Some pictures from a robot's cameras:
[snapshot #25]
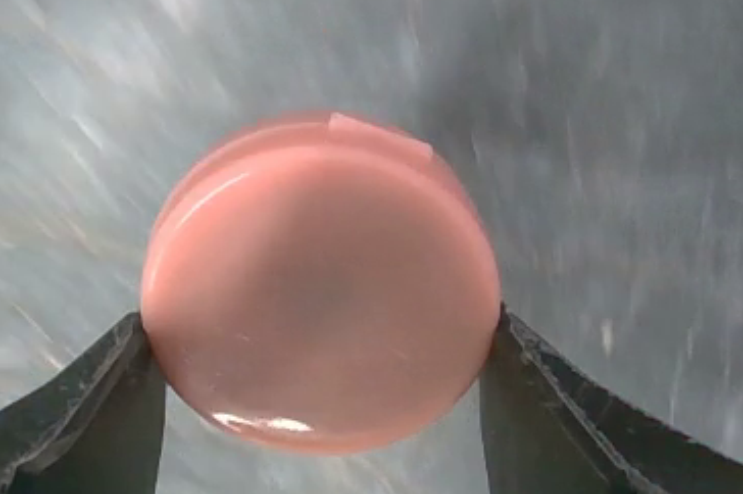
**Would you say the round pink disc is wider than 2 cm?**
yes

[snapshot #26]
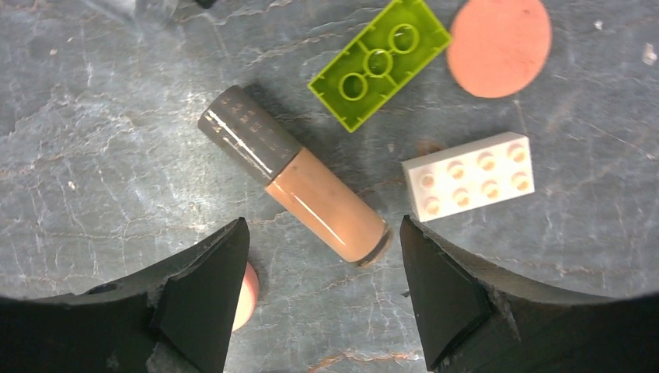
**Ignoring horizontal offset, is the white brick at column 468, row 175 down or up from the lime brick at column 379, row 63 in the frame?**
down

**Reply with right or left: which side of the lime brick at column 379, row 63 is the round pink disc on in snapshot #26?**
right

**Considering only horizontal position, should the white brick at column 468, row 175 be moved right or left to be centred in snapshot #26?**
left

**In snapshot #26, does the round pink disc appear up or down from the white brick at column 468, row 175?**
up

